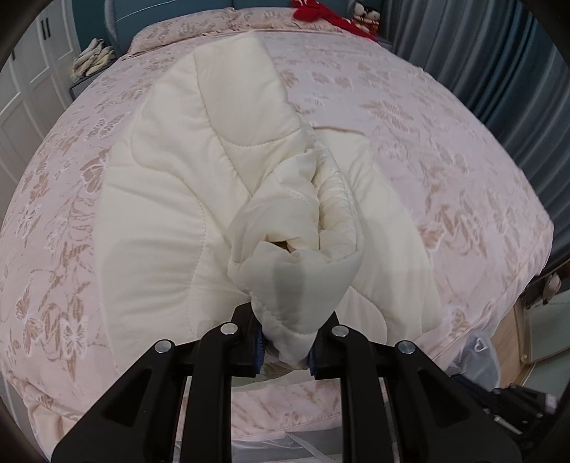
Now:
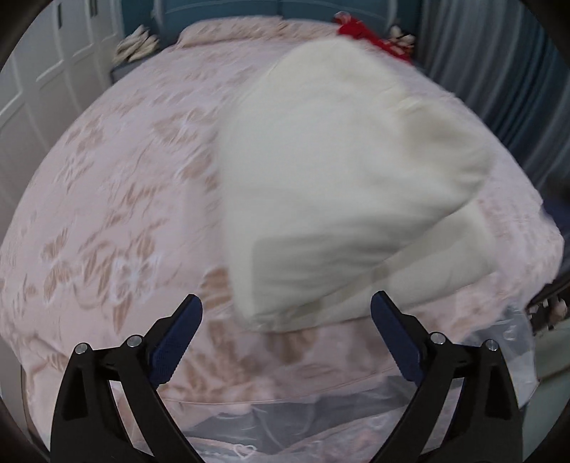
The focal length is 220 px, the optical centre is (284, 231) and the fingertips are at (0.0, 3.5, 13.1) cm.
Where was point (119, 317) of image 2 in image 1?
[72, 369]
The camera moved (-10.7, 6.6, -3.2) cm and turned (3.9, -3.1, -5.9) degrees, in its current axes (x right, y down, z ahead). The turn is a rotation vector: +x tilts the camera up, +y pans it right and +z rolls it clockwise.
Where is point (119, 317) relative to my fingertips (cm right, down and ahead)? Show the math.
Match in image 1: (72, 369)
Lens distortion: too large to triangulate
Depth by eye ≈ 16.3 cm
Right of the camera ≈ -16.7 cm
Down from the camera ≈ 8.7 cm
Offset = (right, down, depth) − fingertips = (-16.7, 8.7, 16.3) − (0.0, 3.5, 13.1) = (-16.7, 5.2, 3.2) cm
Between the fingers? no
